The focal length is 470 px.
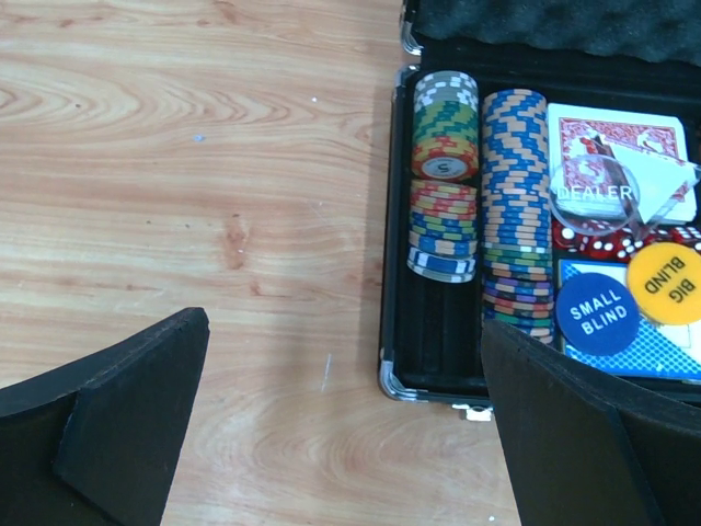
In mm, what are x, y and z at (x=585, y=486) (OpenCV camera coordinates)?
(43, 40, 85)

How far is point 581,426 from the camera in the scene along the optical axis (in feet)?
0.283

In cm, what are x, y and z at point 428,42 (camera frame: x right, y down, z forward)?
(4.9, -13.7, 29.5)

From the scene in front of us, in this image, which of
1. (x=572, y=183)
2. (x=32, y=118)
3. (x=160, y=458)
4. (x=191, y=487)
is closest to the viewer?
(x=160, y=458)

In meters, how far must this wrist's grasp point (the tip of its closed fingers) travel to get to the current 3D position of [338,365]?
0.139

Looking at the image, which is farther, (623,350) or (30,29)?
(30,29)

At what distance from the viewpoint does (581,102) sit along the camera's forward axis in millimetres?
305

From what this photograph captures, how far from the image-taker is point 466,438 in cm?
27.4

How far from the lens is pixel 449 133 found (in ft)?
0.903

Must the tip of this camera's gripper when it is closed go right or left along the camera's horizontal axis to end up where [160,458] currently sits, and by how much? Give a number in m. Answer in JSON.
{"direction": "left", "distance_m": 0.044}

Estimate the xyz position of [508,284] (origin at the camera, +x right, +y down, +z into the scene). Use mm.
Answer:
(86, 12, 258)

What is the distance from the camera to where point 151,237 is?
0.971 feet

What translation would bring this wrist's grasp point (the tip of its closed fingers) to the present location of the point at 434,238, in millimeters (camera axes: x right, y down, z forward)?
(49, -34, 114)

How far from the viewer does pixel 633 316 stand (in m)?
0.266

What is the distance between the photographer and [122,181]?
0.305 m

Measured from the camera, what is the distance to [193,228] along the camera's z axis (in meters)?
0.300

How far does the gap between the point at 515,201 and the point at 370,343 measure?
0.386 feet

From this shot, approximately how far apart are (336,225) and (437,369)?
10.9 cm

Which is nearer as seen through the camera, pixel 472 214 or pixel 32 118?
pixel 472 214

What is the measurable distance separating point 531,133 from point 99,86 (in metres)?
0.288

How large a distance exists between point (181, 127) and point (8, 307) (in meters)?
0.154

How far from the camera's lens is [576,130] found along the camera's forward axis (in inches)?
11.86

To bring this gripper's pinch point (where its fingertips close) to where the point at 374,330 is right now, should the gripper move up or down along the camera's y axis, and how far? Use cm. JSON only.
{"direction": "down", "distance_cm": 2.1}

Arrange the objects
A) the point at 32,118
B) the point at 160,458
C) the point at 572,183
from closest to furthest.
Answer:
the point at 160,458, the point at 572,183, the point at 32,118

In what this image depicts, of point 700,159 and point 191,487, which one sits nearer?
point 191,487

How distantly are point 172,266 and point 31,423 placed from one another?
23.5 cm

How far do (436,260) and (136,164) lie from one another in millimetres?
204
